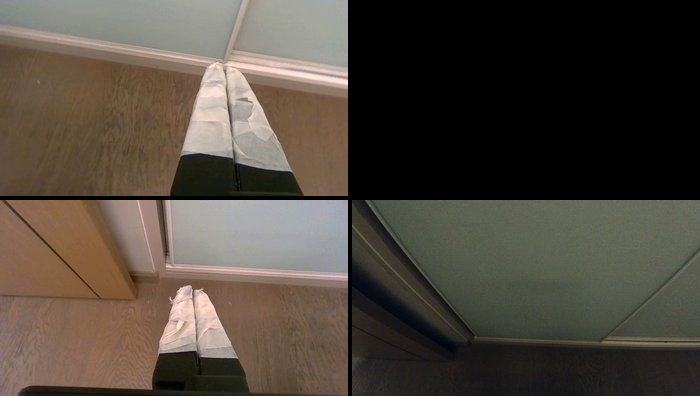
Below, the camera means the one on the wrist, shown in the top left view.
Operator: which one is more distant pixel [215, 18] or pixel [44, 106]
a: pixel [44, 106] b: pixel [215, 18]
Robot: a
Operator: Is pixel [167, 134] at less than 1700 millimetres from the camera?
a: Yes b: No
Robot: a
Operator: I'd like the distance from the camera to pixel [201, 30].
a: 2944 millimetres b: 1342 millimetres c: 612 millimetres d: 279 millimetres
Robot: c
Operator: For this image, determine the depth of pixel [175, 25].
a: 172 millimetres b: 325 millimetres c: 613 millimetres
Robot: c
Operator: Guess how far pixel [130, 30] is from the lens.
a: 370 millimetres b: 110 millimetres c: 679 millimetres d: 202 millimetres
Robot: c
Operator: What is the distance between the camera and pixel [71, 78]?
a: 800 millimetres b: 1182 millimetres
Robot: a
